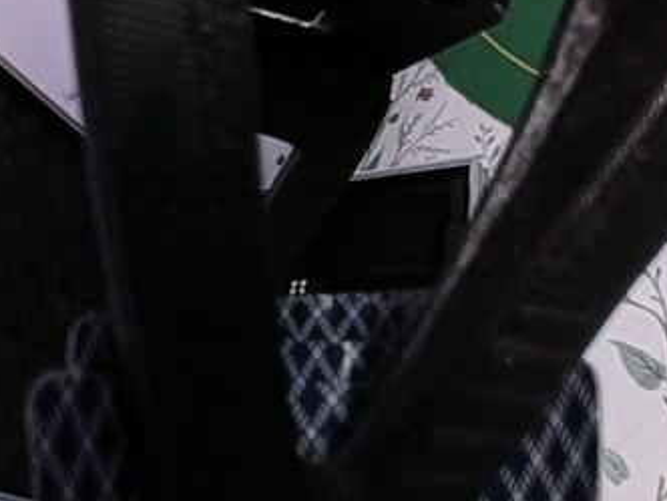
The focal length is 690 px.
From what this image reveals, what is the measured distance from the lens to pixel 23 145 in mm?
332

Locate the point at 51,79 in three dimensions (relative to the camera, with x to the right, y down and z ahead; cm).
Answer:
(-24.4, -14.8, 54.6)

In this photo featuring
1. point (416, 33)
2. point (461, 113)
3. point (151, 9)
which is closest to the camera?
point (151, 9)

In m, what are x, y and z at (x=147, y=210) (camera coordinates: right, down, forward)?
(-0.011, -0.002, 0.038)

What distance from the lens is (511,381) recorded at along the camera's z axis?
0.155 ft

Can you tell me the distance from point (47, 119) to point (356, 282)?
190 mm

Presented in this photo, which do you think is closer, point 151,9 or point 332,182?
point 151,9

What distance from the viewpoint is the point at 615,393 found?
0.282 metres

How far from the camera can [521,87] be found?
0.379m

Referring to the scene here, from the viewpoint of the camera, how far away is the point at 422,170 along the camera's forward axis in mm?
348

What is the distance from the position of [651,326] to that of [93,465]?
0.287 meters

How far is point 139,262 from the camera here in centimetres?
3.9

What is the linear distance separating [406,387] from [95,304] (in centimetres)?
36.4

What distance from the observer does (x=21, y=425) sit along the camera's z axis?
0.325 meters

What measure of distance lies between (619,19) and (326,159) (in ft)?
0.333

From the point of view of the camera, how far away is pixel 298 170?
0.470ft

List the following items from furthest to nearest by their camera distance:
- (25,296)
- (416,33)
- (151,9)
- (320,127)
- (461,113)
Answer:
(461,113) → (25,296) → (320,127) → (416,33) → (151,9)

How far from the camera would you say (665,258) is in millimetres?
296

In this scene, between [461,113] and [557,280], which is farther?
[461,113]

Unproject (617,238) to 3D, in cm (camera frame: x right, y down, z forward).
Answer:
(2.0, -0.1, 4.6)

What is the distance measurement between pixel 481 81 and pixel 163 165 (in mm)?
382
